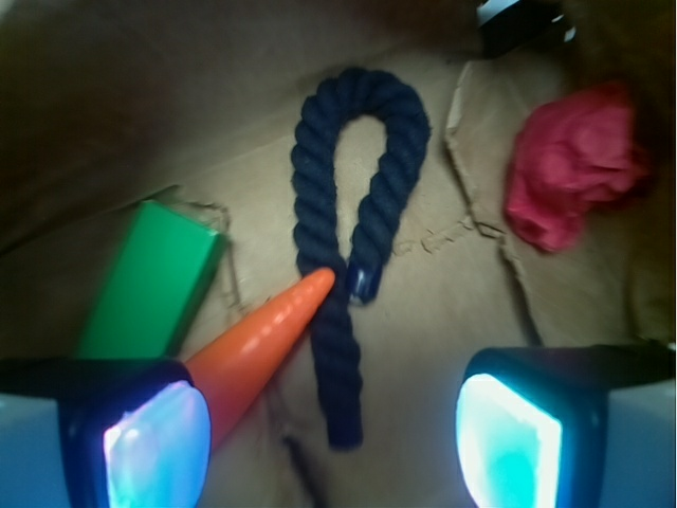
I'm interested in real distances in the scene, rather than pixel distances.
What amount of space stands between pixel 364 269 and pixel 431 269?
0.099ft

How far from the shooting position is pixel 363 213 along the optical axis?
0.429ft

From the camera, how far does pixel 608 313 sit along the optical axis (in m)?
0.144

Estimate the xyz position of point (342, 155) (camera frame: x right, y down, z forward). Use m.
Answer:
(0.008, -0.042, 0.142)

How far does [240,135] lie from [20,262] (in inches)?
3.90

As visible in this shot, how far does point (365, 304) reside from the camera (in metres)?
0.135

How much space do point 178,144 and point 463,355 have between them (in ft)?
0.457

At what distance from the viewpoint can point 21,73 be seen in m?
0.089

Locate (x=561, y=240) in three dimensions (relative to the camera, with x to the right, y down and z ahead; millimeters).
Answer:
(95, -7, 134)

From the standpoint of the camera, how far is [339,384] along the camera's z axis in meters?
0.121

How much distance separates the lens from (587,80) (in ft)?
0.410

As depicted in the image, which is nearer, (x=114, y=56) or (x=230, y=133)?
(x=114, y=56)

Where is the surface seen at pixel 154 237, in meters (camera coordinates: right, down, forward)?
(-0.057, -0.007, 0.119)

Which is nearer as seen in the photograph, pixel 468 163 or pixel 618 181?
pixel 618 181

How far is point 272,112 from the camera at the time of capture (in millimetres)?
140

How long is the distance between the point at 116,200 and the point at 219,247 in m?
0.047

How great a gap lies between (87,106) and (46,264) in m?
0.062

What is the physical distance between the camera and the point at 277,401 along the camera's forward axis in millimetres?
127

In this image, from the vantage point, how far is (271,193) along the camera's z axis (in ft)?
0.454

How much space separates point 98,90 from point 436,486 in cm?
18.7
